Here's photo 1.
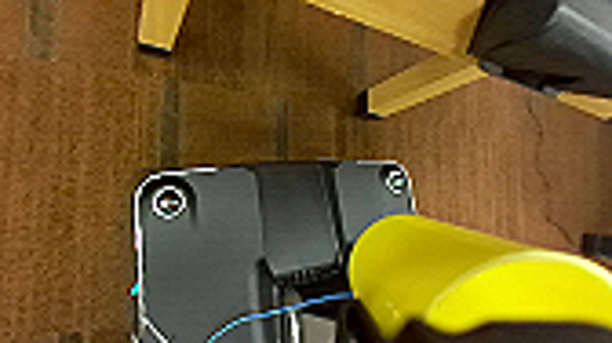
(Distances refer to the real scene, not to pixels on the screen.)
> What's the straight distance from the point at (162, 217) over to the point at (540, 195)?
176.6 centimetres
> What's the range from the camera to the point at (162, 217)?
60.5 centimetres
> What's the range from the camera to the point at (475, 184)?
142.6 centimetres
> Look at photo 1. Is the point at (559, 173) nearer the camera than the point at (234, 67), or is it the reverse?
The point at (234, 67)
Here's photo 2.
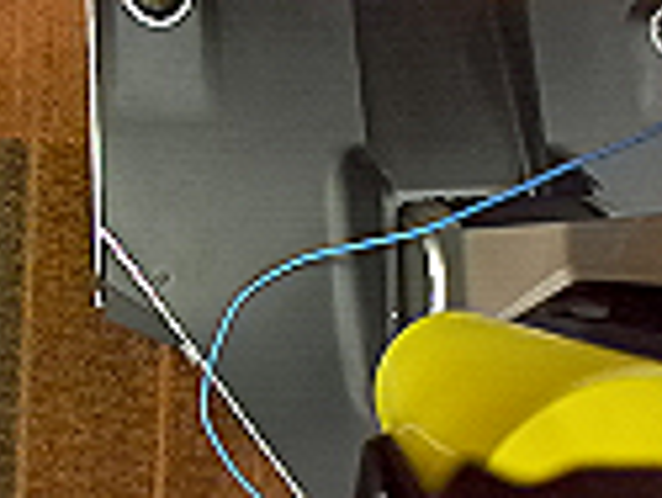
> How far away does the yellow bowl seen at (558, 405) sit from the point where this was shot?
11.4 centimetres
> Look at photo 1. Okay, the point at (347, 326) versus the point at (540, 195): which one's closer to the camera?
The point at (347, 326)
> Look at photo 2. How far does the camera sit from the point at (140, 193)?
40.5 centimetres
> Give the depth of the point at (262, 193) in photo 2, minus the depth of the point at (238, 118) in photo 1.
-55.5 centimetres
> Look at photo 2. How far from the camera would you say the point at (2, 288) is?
61.7 centimetres
